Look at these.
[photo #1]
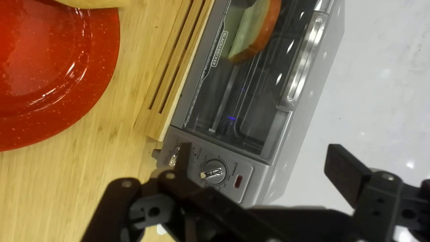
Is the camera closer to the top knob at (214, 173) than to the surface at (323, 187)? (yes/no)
yes
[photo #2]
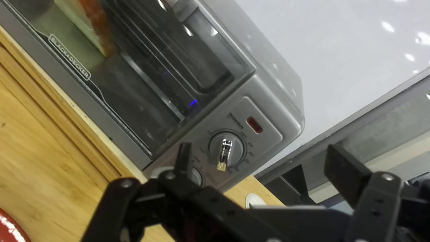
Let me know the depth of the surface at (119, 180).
10.6 cm
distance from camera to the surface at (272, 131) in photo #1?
36.9 cm
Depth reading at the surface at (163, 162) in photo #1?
41.1 cm
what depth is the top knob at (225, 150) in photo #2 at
24.6 cm
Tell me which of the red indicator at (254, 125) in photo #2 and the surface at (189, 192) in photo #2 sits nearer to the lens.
the surface at (189, 192) in photo #2
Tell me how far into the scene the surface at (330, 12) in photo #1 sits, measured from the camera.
35.3 cm
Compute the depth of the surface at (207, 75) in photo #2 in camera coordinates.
42.7 cm
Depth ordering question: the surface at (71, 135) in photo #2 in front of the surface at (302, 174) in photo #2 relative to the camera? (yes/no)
yes
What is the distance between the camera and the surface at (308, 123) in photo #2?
76.2 cm
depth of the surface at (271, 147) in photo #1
36.8 cm
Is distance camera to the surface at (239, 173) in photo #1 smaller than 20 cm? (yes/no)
no
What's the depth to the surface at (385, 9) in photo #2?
59.1 cm
